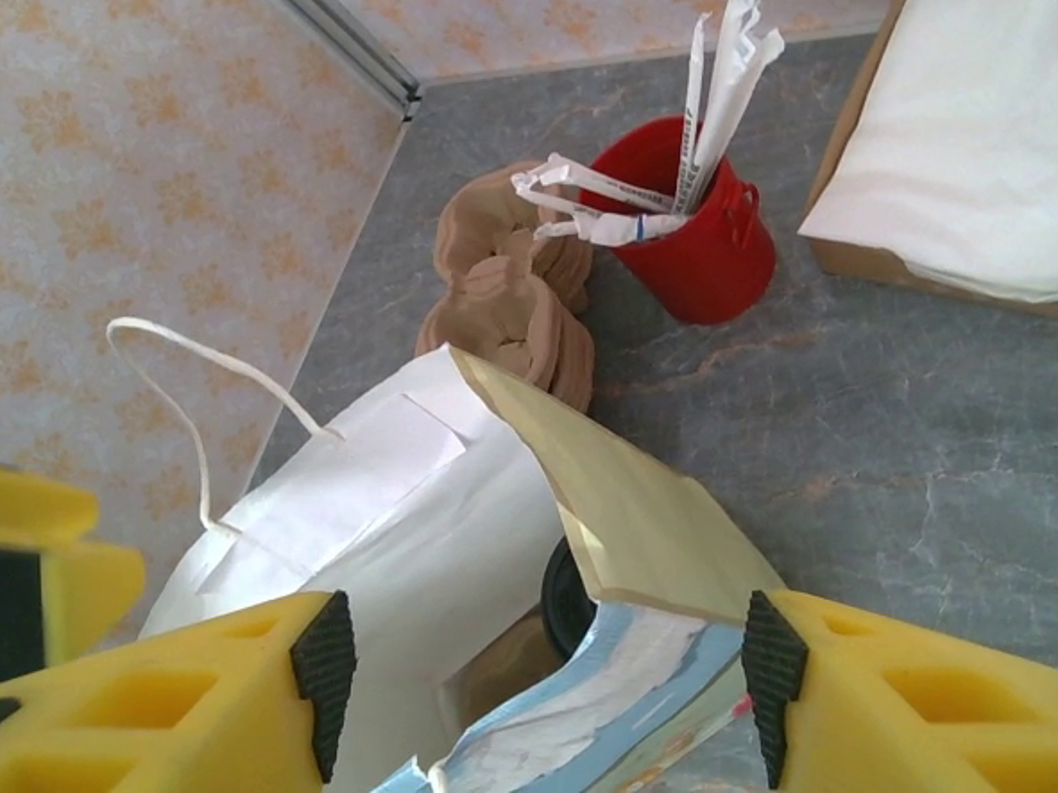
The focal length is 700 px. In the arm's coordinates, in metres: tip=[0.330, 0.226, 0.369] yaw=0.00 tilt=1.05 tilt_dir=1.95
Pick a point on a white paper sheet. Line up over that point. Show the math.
White paper sheet: at (972, 174)
Spot straight below the gripper: (918, 693)
Error right in the picture ≈ 0.094 m
Error up in the picture ≈ 0.265 m
Picture right, in the arm's axes = (cos(yaw), sin(yaw)) = (cos(0.00), sin(0.00)) = (1.000, 0.000)
Picture up, in the arm's axes = (-sin(yaw), cos(yaw)) = (0.000, 1.000)
Move = error right * picture right + error up * picture up = 0.094 * (1.000, 0.000) + 0.265 * (0.000, 1.000) = (0.094, 0.265) m
Target = tip + move = (0.330, 0.226) + (0.094, 0.265) = (0.424, 0.491) m
Distance to move = sqrt(0.094^2 + 0.265^2) = 0.281 m
Lined up already (within 0.02 m)? 0.281 >= 0.02, so no
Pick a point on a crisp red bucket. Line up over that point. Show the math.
Crisp red bucket: at (709, 269)
Spot straight below the gripper: (918, 693)
Error right in the picture ≈ -0.057 m
Error up in the picture ≈ 0.241 m
Picture right, in the arm's axes = (cos(yaw), sin(yaw)) = (cos(0.00), sin(0.00)) = (1.000, 0.000)
Picture up, in the arm's axes = (-sin(yaw), cos(yaw)) = (0.000, 1.000)
Move = error right * picture right + error up * picture up = -0.057 * (1.000, 0.000) + 0.241 * (0.000, 1.000) = (-0.057, 0.241) m
Target = tip + move = (0.330, 0.226) + (-0.057, 0.241) = (0.273, 0.467) m
Distance to move = sqrt((-0.057)^2 + 0.241^2) = 0.248 m
Lined up already (within 0.02 m)? 0.248 >= 0.02, so no
